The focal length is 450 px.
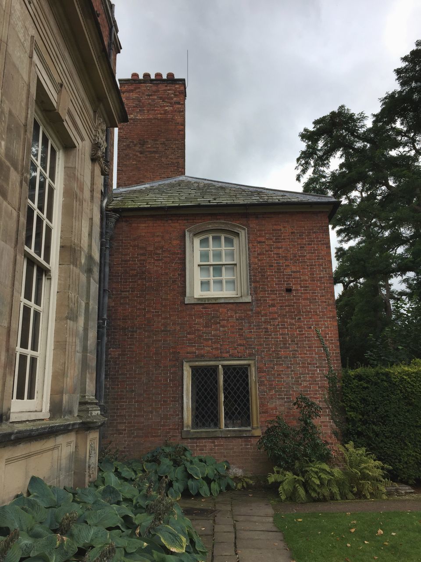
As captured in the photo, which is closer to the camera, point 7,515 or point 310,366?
point 7,515

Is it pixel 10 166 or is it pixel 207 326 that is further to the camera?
pixel 207 326

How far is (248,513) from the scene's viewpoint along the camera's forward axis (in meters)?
7.28

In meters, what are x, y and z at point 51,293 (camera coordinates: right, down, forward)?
(-2.05, 0.17, 5.82)

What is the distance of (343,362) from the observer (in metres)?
26.2

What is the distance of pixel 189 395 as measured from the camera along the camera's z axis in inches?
385

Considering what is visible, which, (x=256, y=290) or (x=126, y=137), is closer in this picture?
(x=256, y=290)

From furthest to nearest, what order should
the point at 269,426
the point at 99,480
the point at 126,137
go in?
the point at 126,137 → the point at 269,426 → the point at 99,480

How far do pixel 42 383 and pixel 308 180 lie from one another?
19305mm

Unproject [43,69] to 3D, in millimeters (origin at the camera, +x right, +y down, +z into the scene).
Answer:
(-1954, -2478, 5289)

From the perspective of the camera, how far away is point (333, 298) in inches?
405

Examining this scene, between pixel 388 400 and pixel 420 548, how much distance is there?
3913 mm

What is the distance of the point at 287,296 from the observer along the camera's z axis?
33.9ft

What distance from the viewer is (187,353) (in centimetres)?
1002

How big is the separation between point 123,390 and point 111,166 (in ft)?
19.2

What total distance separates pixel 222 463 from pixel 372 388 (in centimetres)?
344

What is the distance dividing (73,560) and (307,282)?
8.11 meters

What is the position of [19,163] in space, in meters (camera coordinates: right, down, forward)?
(-1.85, -1.14, 4.38)

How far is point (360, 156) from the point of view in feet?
67.4

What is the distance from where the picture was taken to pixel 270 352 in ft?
32.7

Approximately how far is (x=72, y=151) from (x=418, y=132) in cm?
1824

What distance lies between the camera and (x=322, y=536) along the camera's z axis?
6012mm

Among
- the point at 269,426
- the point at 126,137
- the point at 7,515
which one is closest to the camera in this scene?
the point at 7,515
